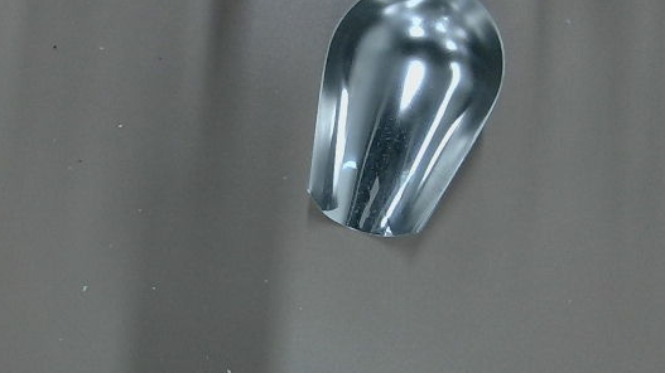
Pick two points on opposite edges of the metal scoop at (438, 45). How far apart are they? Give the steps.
Physical size ≈ 9.1 cm
Edges: (338, 25), (502, 58)
Size in pixels = √((502 - 338)² + (58 - 25)²) = 167 px
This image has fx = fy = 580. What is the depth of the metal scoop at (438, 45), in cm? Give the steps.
Depth = focal length · physical size / size in pixels = 580 · 9.1 / 167 = 31.6 cm
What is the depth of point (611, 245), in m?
0.346
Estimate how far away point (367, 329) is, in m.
0.350
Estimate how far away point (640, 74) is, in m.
0.353
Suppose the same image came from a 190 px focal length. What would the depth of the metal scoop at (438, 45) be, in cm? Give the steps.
Depth = focal length · physical size / size in pixels = 190 · 9.1 / 167 = 10.4 cm
